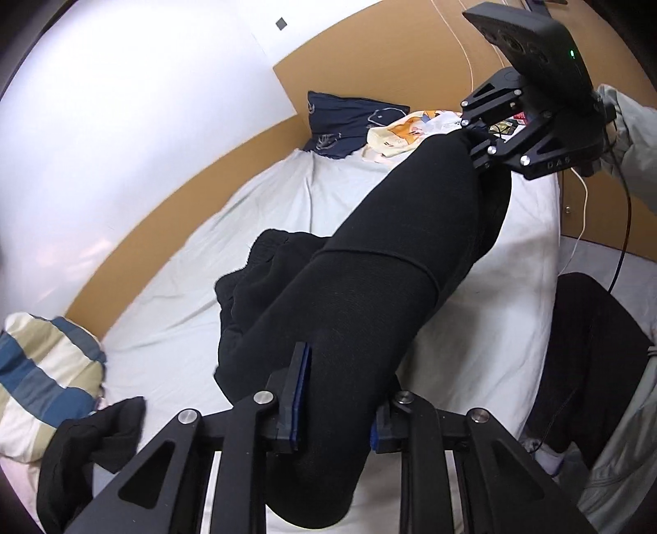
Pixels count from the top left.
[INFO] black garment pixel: (370, 288)
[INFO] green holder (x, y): no green holder visible
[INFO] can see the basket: false
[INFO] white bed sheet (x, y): (197, 296)
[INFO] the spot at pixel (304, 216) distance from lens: 53.9 centimetres
